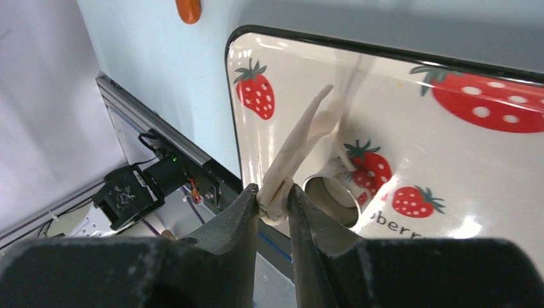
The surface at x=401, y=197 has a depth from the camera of 0.238 m.
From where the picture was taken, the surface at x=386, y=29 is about 0.181 m away.
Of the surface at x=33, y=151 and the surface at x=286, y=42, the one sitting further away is the surface at x=33, y=151.
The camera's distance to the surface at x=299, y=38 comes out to 0.212 m.
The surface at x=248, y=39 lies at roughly 0.250 m from the camera.
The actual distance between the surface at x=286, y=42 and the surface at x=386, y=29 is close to 0.081 m.
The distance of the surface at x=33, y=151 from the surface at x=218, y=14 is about 0.584 m.
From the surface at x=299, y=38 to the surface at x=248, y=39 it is 0.060 m.
